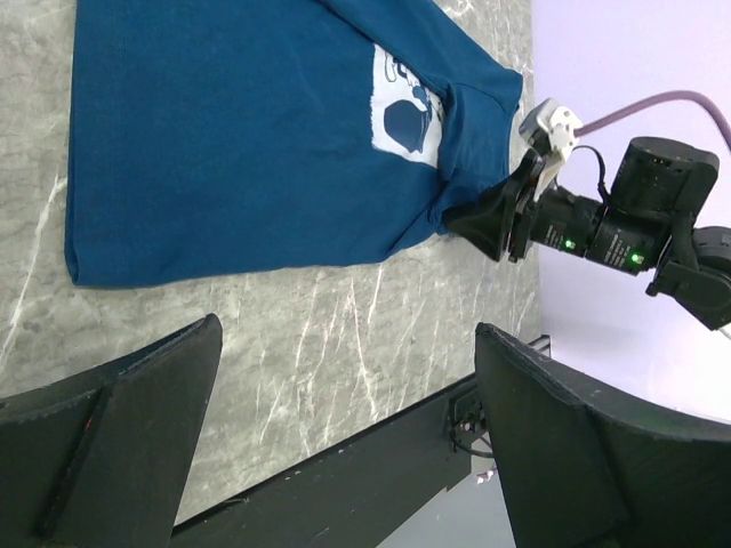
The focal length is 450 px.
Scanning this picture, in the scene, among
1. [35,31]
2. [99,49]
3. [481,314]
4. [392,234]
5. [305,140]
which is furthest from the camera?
[481,314]

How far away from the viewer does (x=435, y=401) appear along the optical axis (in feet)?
1.762

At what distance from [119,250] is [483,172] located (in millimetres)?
489

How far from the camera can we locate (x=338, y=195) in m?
0.403

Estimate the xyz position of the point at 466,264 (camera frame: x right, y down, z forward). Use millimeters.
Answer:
(138, -17, 602)

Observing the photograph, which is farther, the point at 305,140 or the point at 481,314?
the point at 481,314

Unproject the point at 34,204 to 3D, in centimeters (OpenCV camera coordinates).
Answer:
(-17.4, -3.8, 23.3)

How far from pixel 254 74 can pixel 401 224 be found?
0.211 meters

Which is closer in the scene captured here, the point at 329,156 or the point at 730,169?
the point at 329,156

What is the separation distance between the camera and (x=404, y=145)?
0.484 m

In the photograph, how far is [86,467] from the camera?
7.9 cm

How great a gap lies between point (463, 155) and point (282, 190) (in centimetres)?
29.5

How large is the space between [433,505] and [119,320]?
1.412ft

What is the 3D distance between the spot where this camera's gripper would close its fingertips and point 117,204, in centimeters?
18.8

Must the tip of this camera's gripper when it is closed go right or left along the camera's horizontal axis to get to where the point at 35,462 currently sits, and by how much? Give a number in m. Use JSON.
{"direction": "left", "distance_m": 0.044}

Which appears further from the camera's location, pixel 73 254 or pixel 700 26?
pixel 700 26

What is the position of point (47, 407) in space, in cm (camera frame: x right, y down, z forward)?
(-5.4, 2.2, 7.5)

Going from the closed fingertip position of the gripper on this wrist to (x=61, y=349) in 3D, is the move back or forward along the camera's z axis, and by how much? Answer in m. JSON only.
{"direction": "forward", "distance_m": 0.094}

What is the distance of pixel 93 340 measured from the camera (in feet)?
0.837

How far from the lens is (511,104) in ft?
2.231

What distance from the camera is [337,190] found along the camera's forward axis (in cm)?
40.2

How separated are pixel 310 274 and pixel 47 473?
31.7 centimetres

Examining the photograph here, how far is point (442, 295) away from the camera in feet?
1.820

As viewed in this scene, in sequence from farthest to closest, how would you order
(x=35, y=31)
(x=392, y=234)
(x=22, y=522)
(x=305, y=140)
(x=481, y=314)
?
(x=481, y=314) > (x=392, y=234) > (x=305, y=140) > (x=35, y=31) > (x=22, y=522)

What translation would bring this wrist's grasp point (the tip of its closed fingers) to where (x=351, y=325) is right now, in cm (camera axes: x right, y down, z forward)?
(-0.6, 2.9, 27.6)

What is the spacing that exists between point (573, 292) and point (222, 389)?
70.0 cm

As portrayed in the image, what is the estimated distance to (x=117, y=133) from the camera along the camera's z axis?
261 millimetres
